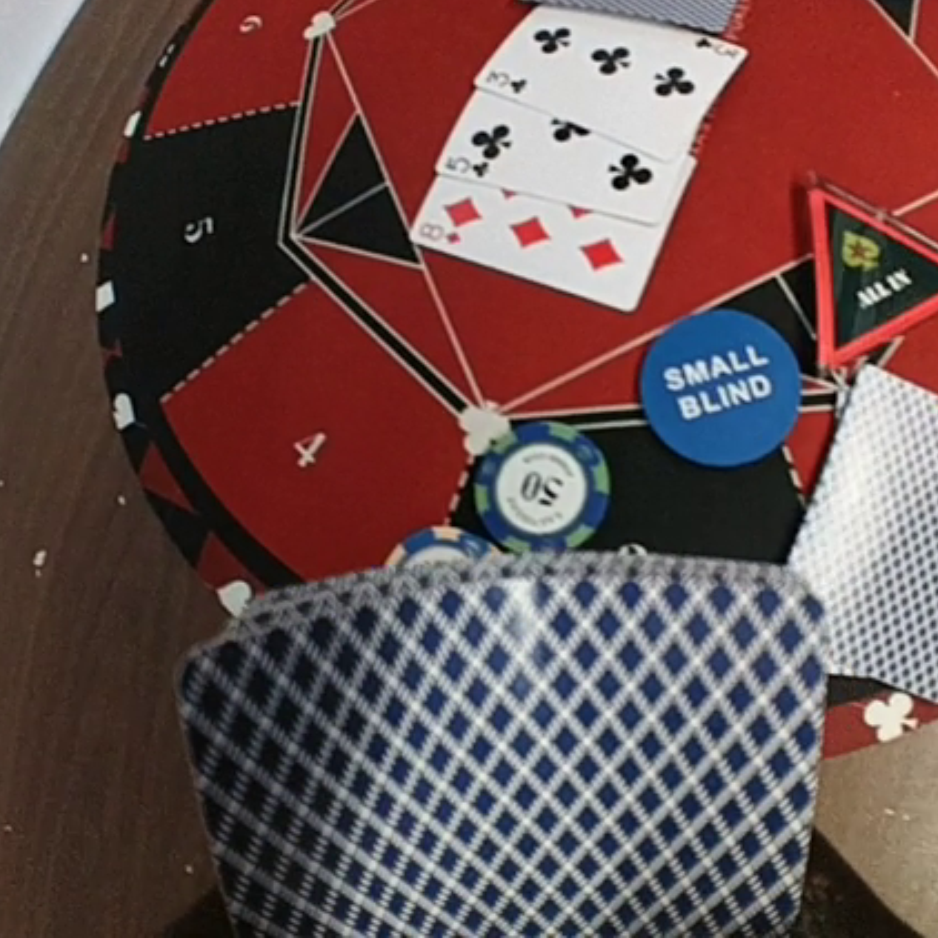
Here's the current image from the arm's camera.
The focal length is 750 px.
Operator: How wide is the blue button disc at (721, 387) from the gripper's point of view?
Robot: 49 millimetres.
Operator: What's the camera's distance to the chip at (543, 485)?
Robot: 220 millimetres.
